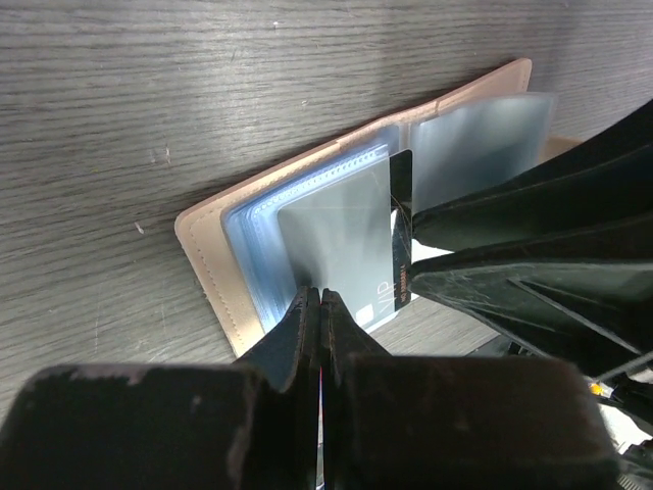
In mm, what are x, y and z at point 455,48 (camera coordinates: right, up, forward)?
(47, 73, 145)

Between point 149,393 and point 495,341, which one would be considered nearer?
point 149,393

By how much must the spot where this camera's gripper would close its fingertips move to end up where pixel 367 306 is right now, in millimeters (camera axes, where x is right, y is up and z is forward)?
(21, -8, 27)

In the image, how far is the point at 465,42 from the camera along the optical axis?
0.480ft

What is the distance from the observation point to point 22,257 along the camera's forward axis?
9.9 cm

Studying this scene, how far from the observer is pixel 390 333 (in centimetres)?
22.3

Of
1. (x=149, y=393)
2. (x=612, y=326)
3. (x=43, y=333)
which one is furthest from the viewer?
(x=612, y=326)

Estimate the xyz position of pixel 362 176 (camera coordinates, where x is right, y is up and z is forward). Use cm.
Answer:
(1.2, 2.4, 13.7)

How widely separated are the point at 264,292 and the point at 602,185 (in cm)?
12.1

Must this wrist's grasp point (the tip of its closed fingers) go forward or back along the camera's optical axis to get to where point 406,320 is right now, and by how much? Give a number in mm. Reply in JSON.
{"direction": "forward", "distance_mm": 76}

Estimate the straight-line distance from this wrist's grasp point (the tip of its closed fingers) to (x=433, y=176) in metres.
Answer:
0.067

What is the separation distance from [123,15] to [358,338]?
89 millimetres

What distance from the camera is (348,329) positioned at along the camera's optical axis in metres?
0.101

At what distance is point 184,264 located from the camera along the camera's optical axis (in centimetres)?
12.6

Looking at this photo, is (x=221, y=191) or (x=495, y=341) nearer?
(x=221, y=191)

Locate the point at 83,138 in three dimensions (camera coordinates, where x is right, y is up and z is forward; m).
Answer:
(-0.057, 0.026, 0.093)

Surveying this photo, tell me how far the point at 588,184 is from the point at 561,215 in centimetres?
1.5

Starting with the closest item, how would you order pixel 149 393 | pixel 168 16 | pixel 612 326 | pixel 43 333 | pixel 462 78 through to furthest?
pixel 149 393, pixel 168 16, pixel 43 333, pixel 612 326, pixel 462 78

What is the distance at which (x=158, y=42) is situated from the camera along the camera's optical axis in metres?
0.092

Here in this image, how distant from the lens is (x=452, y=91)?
150 millimetres

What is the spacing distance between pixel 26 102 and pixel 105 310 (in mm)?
60

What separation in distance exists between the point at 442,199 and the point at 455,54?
0.187 ft

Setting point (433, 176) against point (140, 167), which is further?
point (433, 176)

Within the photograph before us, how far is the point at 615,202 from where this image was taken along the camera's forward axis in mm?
137

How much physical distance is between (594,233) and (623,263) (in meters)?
0.013

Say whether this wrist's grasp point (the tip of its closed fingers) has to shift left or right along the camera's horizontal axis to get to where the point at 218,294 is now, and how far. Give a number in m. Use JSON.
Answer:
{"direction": "left", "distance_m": 0.033}

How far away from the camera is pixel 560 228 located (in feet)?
0.495
